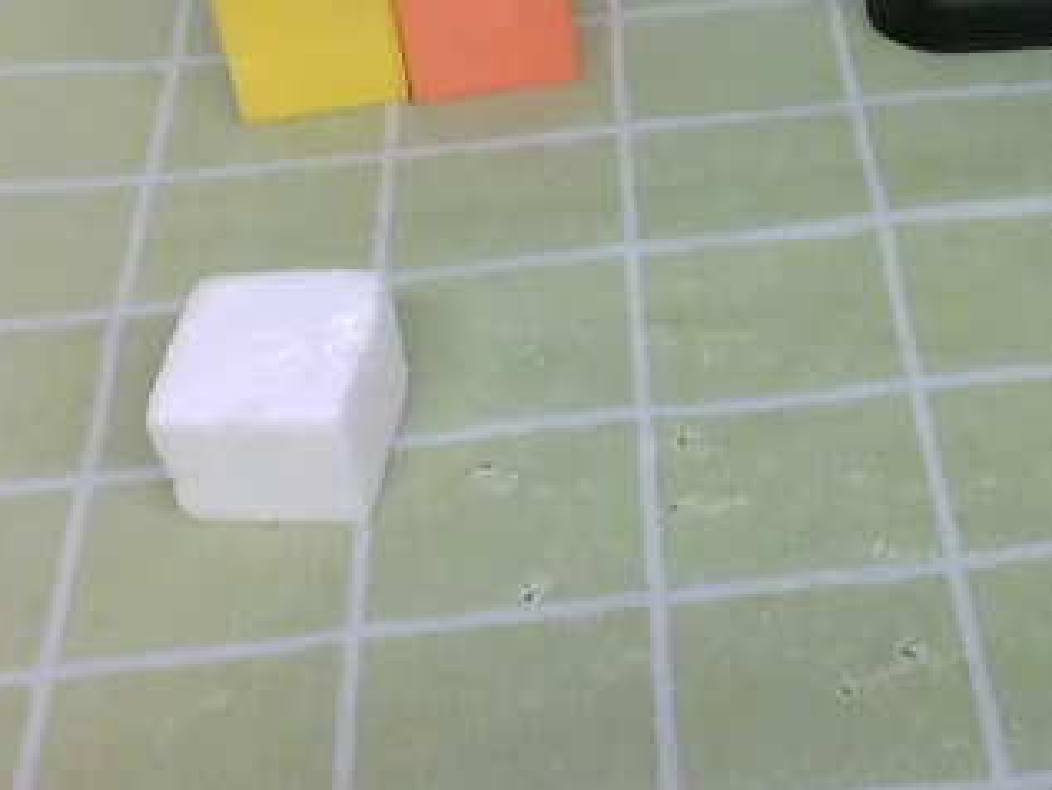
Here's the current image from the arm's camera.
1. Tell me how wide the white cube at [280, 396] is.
roughly 45 mm
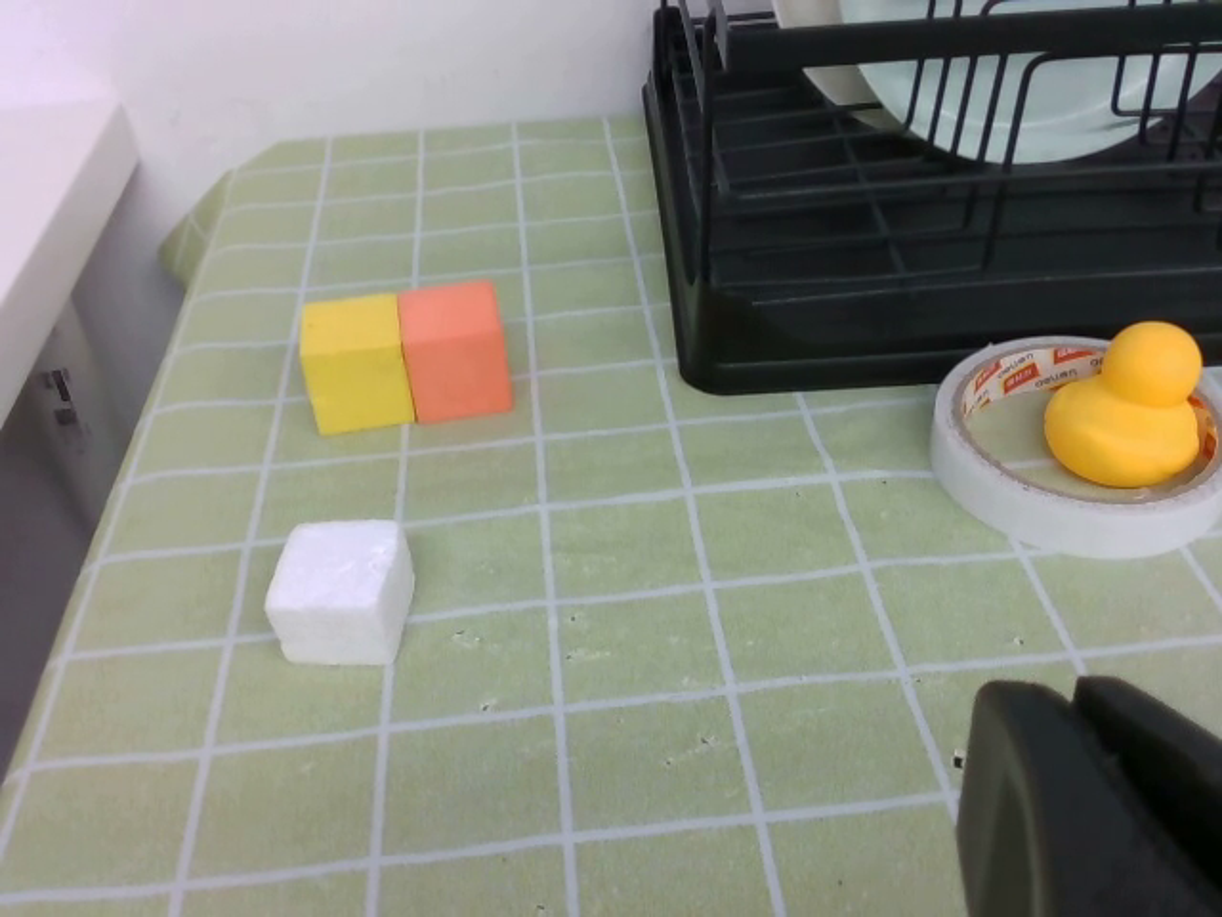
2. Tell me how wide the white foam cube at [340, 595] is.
roughly 44 mm
